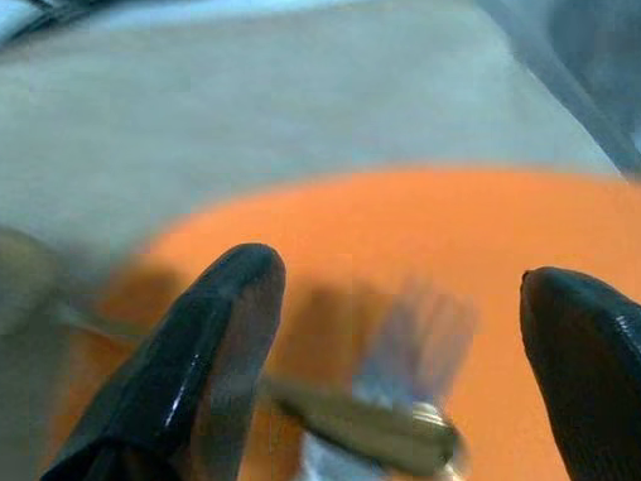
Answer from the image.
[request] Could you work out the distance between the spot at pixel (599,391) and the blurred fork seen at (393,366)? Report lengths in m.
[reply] approx. 0.086 m
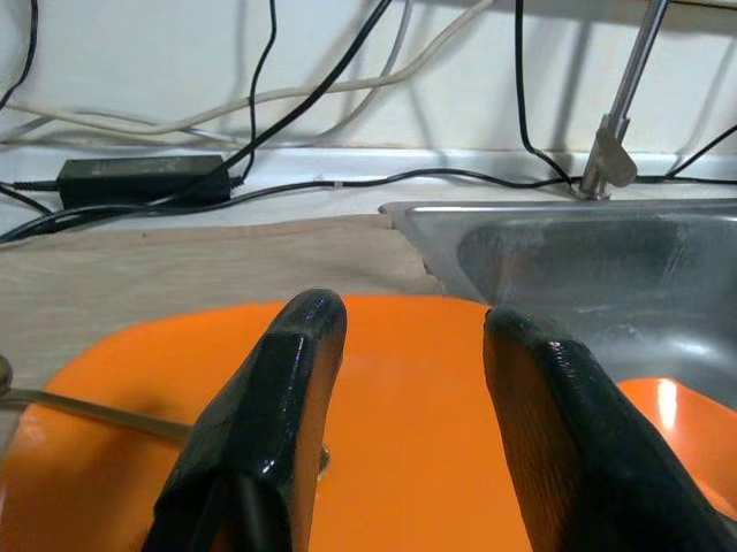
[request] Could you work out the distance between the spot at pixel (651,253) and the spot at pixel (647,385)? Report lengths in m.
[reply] approx. 0.164 m
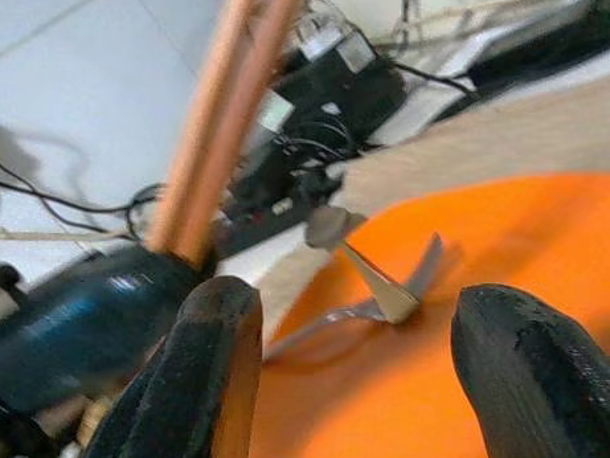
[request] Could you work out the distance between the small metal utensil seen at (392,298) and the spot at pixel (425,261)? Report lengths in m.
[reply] approx. 0.027 m
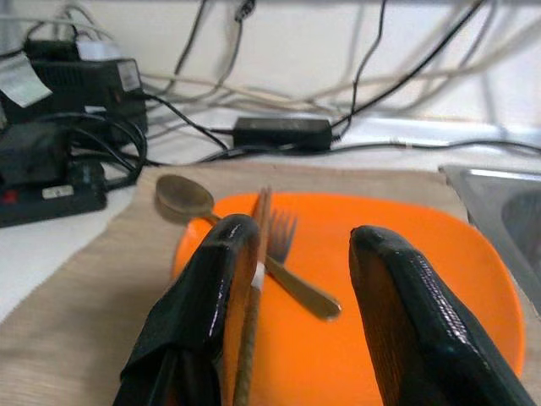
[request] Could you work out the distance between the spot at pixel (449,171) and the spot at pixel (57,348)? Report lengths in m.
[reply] approx. 0.424 m
